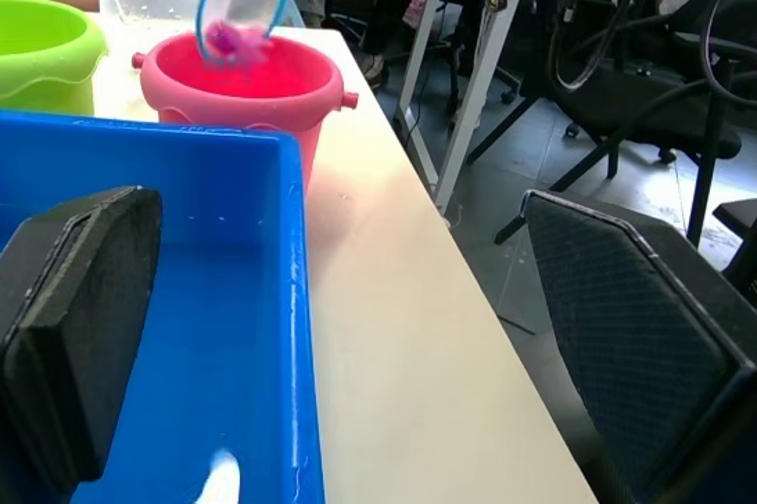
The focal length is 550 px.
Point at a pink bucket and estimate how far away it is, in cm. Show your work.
Position in the image: (280, 83)
Edges: (155, 48), (321, 123)
Span in pixels = sqrt((321 - 155)^2 + (123 - 48)^2) = 182 px
Actual span ≈ 10.4 cm
Distance from the camera = focal length * actual span / span in pixels = 550 * 10.4 / 182 = 31.4 cm
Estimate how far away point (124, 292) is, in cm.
7.6
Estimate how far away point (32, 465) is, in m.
0.061
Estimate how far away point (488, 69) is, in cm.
126.1
